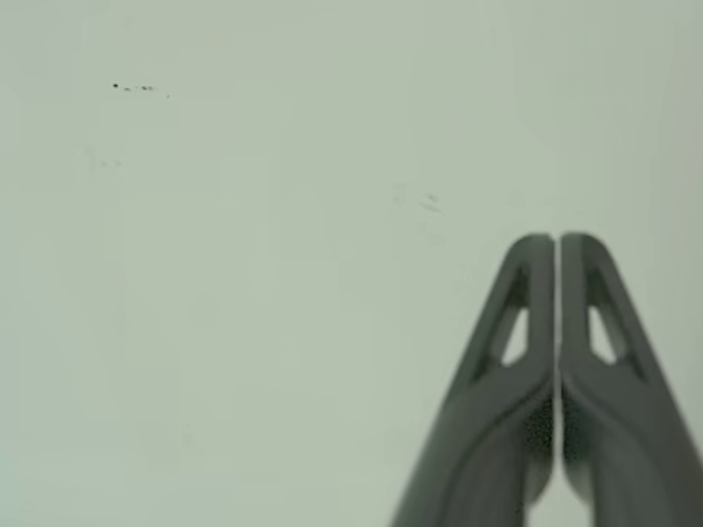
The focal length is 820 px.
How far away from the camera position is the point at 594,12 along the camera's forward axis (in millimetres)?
582

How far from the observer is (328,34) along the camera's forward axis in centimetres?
65.6

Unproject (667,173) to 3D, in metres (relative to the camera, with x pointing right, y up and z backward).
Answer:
(0.263, 0.076, -0.648)

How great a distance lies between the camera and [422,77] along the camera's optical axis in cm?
65.7

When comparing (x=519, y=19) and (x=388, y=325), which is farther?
(x=388, y=325)

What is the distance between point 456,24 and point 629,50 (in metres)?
0.136

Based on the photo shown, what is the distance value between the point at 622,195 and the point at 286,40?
30.7cm

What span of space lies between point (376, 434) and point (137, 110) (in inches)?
16.03

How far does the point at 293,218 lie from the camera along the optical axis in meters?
0.759

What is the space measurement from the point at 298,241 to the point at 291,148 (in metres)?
0.088

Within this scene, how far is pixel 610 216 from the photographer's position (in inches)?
27.02

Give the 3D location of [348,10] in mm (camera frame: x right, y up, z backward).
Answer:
(-3, 197, -639)

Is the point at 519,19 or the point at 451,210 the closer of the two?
the point at 519,19

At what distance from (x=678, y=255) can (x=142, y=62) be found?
48.5 centimetres

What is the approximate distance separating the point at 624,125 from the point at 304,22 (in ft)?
0.880

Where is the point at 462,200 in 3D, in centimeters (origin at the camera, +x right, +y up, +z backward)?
(9.7, 5.7, -72.0)

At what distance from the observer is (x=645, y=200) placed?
2.198 feet

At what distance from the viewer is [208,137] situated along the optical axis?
0.730m

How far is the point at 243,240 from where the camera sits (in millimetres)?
760

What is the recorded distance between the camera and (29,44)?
687mm
